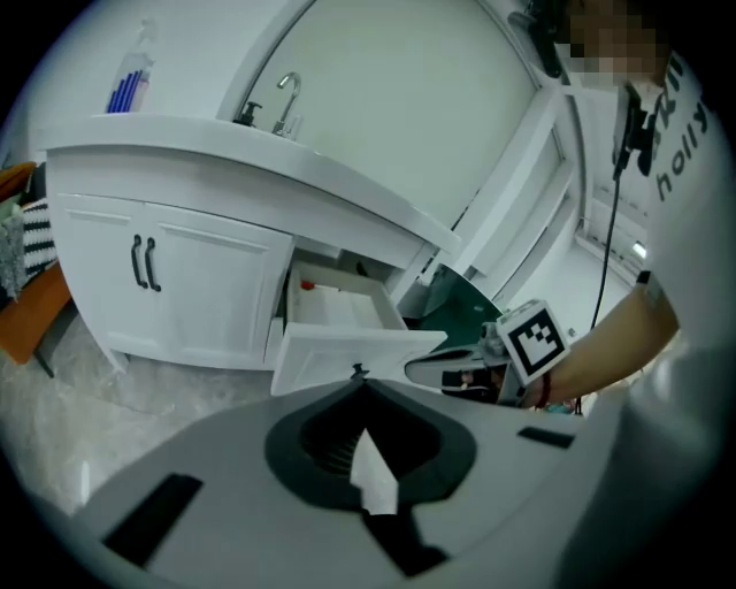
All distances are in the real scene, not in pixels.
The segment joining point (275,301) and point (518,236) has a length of 249.9 centimetres.
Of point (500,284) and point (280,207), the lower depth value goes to point (280,207).
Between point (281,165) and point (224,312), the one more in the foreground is point (281,165).
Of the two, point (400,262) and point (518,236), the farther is point (518,236).
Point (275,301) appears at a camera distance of 38.6 centimetres.
